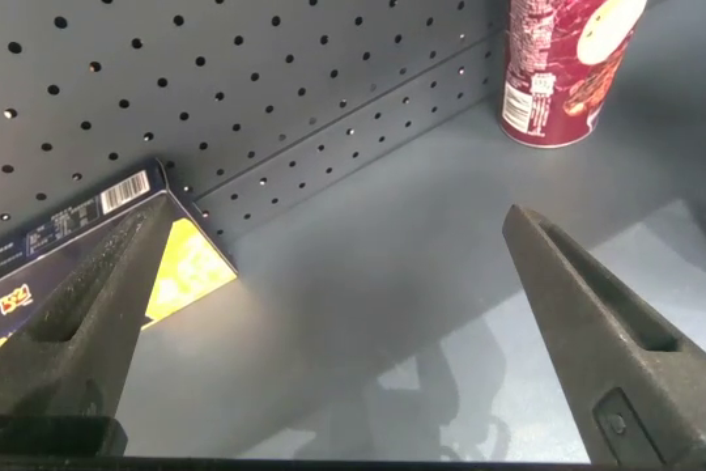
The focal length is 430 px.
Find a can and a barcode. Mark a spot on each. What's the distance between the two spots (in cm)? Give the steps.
Can: at (569, 34), depth ≈ 25.3 cm
Barcode: at (134, 187), depth ≈ 25.6 cm
Difference across the image ≈ 27.3 cm
Depth difference = 25.6 - 25.3 = 0.3 cm
Distance = √(difference across the image² + depth difference²) = √(27.3² + 0.3²) = 27.3 cm
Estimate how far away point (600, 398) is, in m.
0.083
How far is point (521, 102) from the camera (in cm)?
30.8
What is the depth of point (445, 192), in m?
0.325
